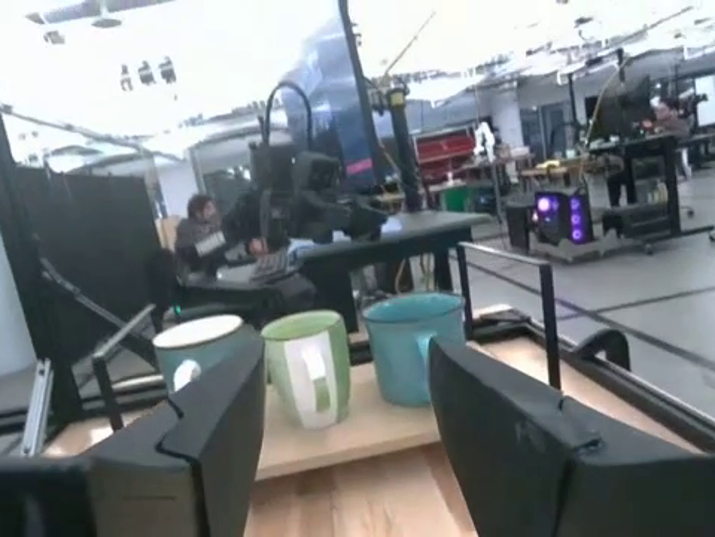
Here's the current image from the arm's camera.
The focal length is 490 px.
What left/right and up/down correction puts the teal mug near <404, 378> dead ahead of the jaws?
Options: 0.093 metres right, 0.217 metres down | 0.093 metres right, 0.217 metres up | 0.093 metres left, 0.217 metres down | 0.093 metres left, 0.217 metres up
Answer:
0.093 metres right, 0.217 metres down
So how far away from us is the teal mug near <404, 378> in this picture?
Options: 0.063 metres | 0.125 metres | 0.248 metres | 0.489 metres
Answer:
0.489 metres
